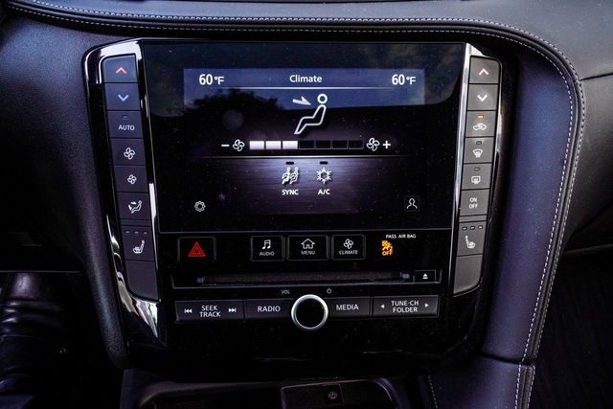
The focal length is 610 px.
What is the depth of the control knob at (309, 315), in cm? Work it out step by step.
Edges: (290, 313), (328, 313)
Actual size: about 2.5 cm
Apparent size = 328 - 290 = 38 px
Depth = focal length * actual size / apparent size = 610 * 2.5 / 38 = 40.1 cm
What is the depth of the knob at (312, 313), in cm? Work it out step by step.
Edges: (290, 313), (328, 313)
Actual size: about 2.5 cm
Apparent size = 328 - 290 = 38 px
Depth = focal length * actual size / apparent size = 610 * 2.5 / 38 = 40.1 cm
